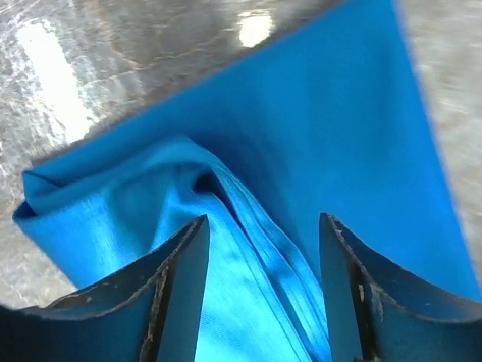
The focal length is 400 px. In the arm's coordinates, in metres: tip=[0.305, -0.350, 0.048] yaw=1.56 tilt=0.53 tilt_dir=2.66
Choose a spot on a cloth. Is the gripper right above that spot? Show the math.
Cloth: at (313, 127)
Spot straight below the gripper: (247, 194)
Offset right in the picture ≈ 0.030 m
Offset up in the picture ≈ 0.027 m
Picture right, in the arm's axes = (cos(yaw), sin(yaw)) = (cos(1.56), sin(1.56)) = (0.011, 1.000)
Picture up, in the arm's axes = (-sin(yaw), cos(yaw)) = (-1.000, 0.011)
Move = offset right × picture right + offset up × picture up = 0.030 × (0.011, 1.000) + 0.027 × (-1.000, 0.011) = (-0.027, 0.030) m
New position = tip + move = (0.305, -0.350) + (-0.027, 0.030) = (0.278, -0.320) m
Distance to move = √((-0.027)² + 0.030²) = 0.040 m
Lined up (within 0.02 m)? 0.040 ≥ 0.02, so no
